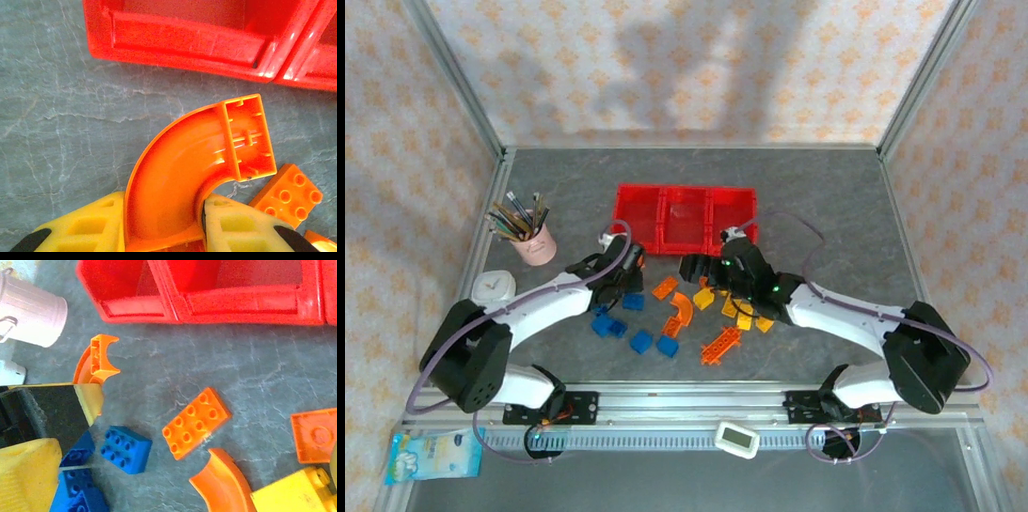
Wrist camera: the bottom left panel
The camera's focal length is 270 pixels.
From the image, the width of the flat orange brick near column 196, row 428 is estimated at 3.3 centimeters.
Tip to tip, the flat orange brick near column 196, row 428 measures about 6.2 centimeters.
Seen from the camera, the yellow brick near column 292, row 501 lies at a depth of 15.3 centimeters.
